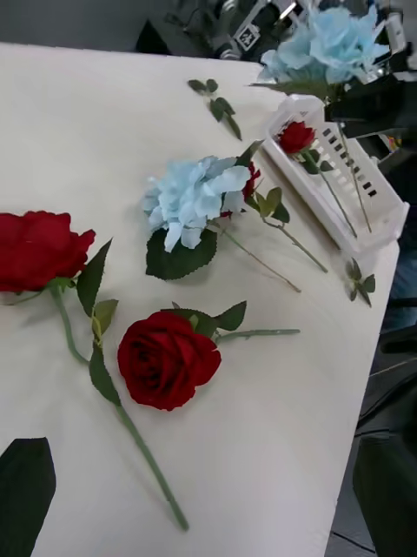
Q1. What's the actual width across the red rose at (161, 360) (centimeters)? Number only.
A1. 8.6

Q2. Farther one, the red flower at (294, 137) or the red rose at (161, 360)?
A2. red flower

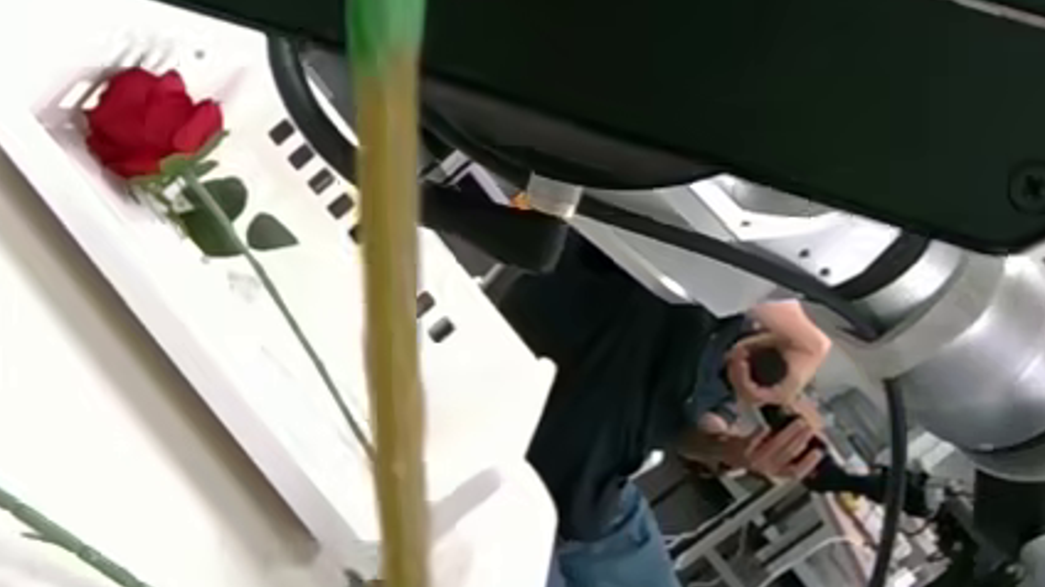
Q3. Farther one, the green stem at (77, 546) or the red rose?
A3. red rose

